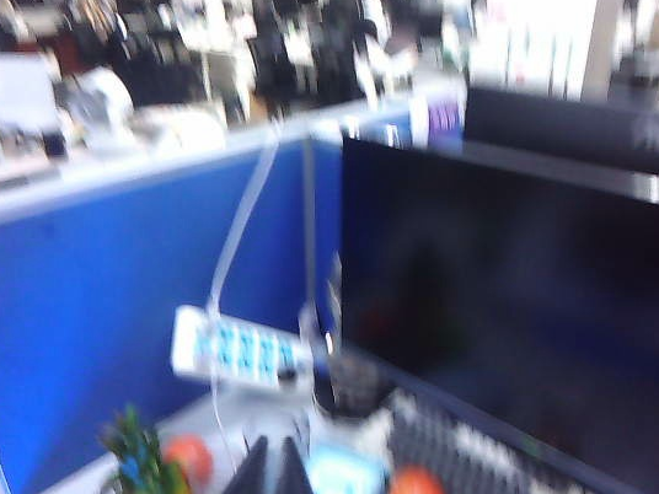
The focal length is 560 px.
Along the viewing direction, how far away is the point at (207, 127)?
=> About 245.2 centimetres.
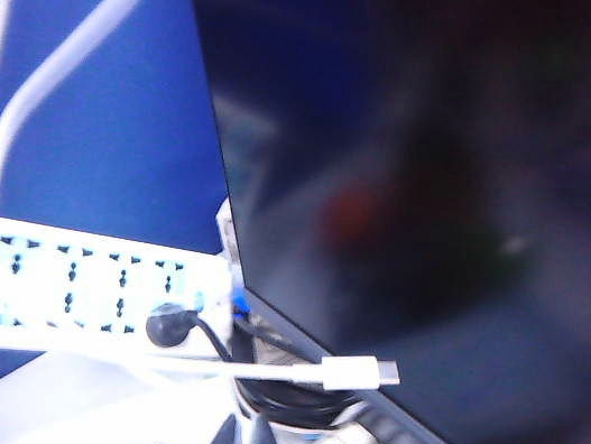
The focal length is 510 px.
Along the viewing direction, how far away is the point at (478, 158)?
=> About 14.6 centimetres.
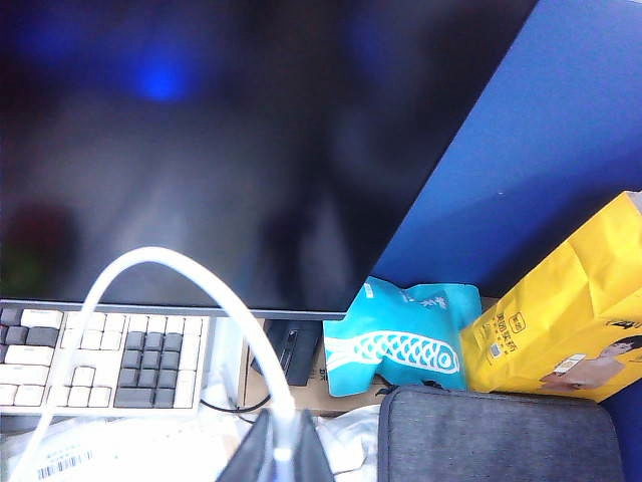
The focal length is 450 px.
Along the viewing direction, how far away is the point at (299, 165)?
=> About 25.4 centimetres.
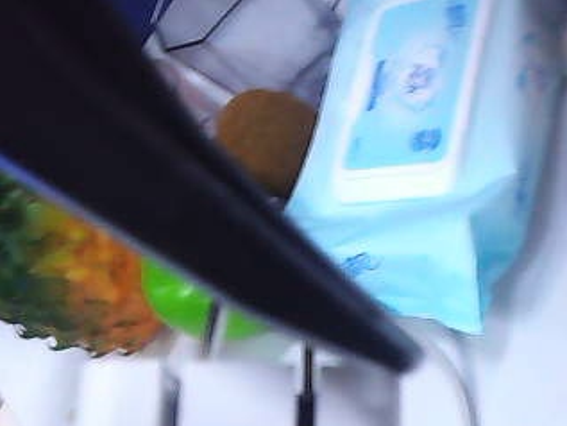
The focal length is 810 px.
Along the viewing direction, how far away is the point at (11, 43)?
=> About 7.2 centimetres.
